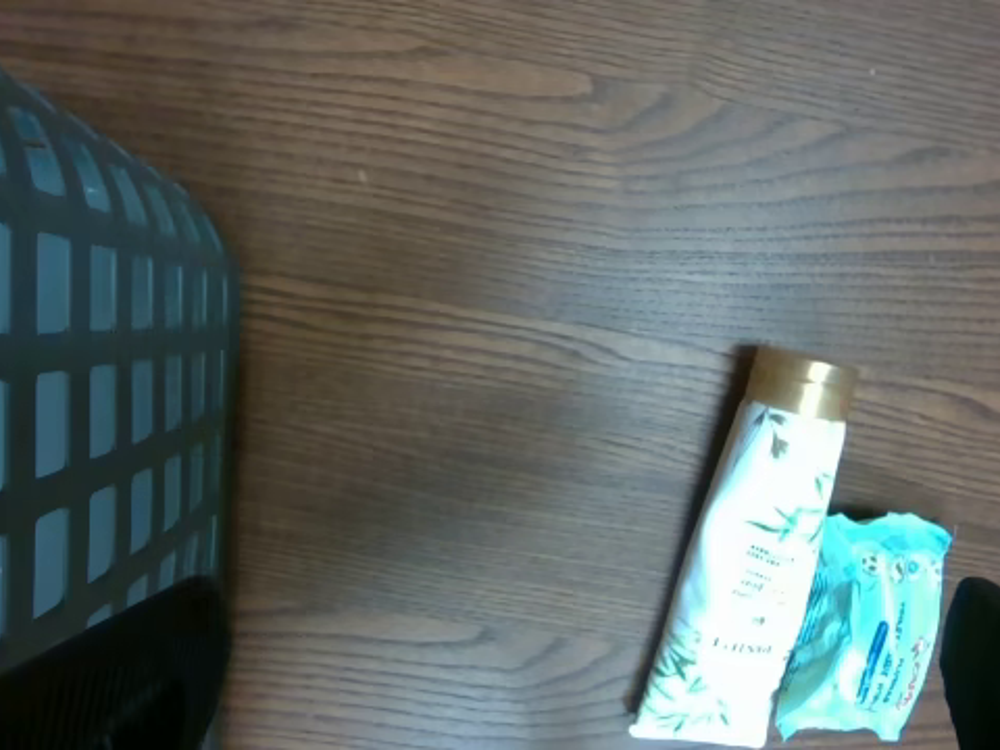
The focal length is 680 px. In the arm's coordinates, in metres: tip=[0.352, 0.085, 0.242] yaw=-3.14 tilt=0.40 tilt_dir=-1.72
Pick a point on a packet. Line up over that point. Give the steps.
Packet: at (857, 667)
Spot straight below the gripper: (542, 415)
Gap right in the picture ≈ 0.155 m
Gap up in the picture ≈ -0.120 m
Picture right, in the arm's axes = (cos(yaw), sin(yaw)) = (cos(-3.14), sin(-3.14)) = (-1.000, -0.002)
Picture up, in the arm's axes = (-sin(yaw), cos(yaw)) = (0.002, -1.000)
Move = gap right · picture right + gap up · picture up = 0.155 · (-1.000, -0.002) + (-0.120) · (0.002, -1.000) = (-0.155, 0.120) m
Target = tip + move = (0.352, 0.085) + (-0.155, 0.120) = (0.197, 0.205) m
Length of the move = √((-0.155)² + 0.120²) = 0.196 m
Lined up already (within 0.02 m)? 0.196 ≥ 0.02, so no
